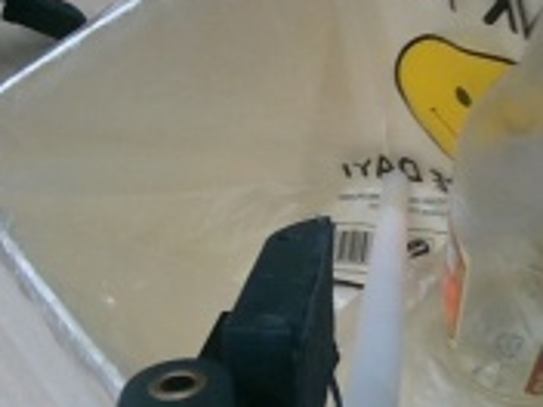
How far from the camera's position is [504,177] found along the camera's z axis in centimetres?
15.8

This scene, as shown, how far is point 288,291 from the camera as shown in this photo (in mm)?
81

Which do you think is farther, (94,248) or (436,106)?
(436,106)

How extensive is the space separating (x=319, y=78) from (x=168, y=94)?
6.6cm

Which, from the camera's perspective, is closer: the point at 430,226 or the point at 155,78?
the point at 155,78

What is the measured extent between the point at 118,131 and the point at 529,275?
0.13 meters

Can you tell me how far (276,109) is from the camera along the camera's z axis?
255mm

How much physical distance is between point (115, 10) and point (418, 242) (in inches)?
6.21

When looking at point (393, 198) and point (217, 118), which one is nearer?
point (217, 118)

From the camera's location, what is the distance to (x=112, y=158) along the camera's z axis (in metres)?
0.22

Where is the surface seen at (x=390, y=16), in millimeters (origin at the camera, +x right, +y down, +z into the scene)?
(44, -69, 245)

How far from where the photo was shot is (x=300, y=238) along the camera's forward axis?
0.10 metres

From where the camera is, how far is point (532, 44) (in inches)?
5.50

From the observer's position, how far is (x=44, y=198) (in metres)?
0.19

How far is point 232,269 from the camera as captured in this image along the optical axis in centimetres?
28.3

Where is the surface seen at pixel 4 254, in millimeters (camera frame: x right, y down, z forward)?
(-56, 11, 154)

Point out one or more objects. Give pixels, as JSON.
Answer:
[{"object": "thin white strip", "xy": [377, 368]}]

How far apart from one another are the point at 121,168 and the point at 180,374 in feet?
0.51
